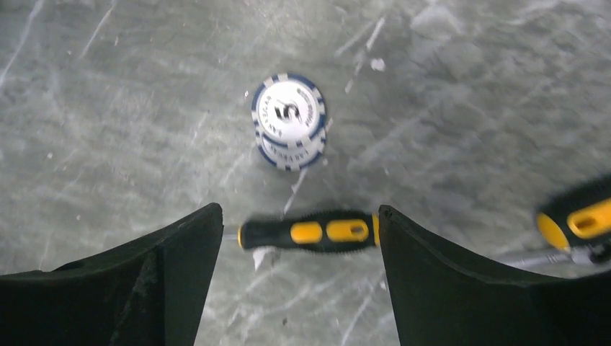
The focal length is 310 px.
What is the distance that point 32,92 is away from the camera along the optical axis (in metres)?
0.183

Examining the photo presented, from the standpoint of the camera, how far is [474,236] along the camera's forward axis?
7.64 inches

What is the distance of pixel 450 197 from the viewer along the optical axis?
186 millimetres

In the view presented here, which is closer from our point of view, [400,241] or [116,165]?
[400,241]

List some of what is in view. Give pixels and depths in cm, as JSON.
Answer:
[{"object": "yellow-handled screwdriver", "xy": [310, 231], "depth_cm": 17.7}]

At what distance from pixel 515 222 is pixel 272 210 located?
149mm

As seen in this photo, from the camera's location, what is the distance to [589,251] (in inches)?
7.24

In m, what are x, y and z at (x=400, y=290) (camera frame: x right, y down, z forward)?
(0.032, 0.042, 0.111)

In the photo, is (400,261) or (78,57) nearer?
(400,261)

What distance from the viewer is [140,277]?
79 millimetres

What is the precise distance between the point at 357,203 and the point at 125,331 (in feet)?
0.462

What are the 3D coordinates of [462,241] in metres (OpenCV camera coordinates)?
(0.095, 0.044, 0.196)

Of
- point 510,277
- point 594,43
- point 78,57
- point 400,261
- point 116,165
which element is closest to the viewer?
point 510,277

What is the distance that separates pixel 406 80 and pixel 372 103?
0.82 inches

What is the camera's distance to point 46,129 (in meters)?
0.191

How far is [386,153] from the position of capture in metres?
0.180

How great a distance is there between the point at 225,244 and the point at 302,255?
52 millimetres

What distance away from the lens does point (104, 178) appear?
200mm
